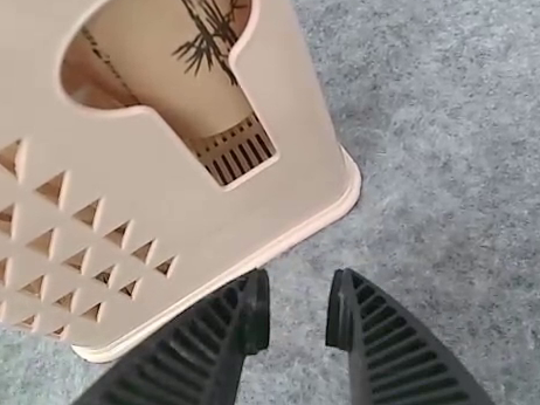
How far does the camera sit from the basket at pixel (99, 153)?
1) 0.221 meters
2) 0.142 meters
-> 2
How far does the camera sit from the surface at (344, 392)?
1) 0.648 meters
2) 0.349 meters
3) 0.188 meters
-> 3
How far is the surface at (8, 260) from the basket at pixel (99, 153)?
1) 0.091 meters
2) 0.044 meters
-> 2
